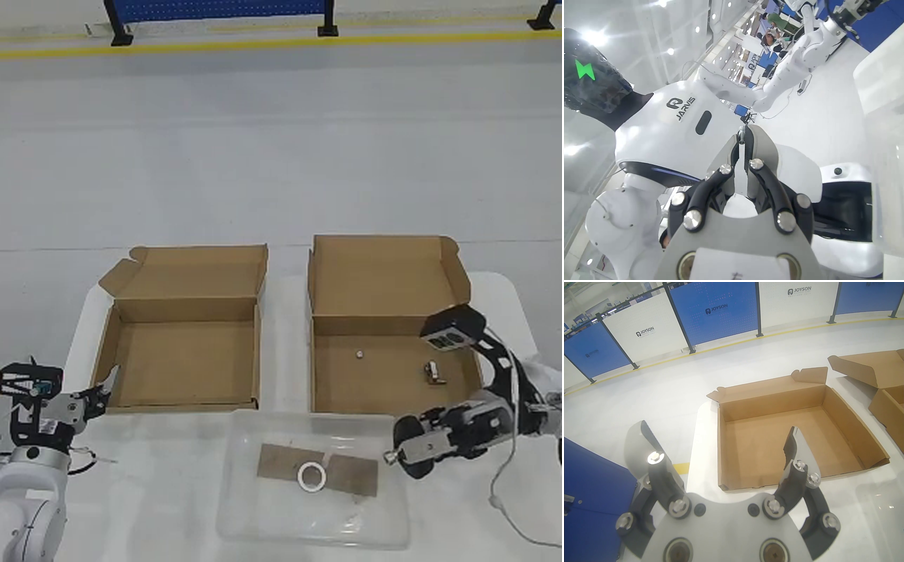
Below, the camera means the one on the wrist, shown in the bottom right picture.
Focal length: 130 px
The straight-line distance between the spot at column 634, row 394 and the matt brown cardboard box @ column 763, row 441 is 2.67 m.
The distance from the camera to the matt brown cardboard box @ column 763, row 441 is 0.34 m.
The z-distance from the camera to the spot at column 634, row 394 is 2.24 m.
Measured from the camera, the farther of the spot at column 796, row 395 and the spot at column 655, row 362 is the spot at column 655, row 362.
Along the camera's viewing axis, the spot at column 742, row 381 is 1.80 m out.
